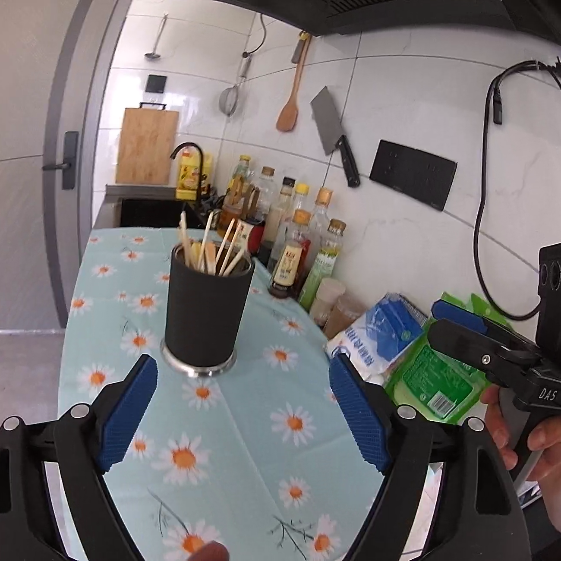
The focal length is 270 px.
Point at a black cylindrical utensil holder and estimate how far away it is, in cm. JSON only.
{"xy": [204, 304], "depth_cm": 31.1}
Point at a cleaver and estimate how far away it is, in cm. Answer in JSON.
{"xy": [326, 115], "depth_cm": 52.5}
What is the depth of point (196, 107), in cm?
101.9
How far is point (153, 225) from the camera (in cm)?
117.6
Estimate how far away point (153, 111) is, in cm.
94.4
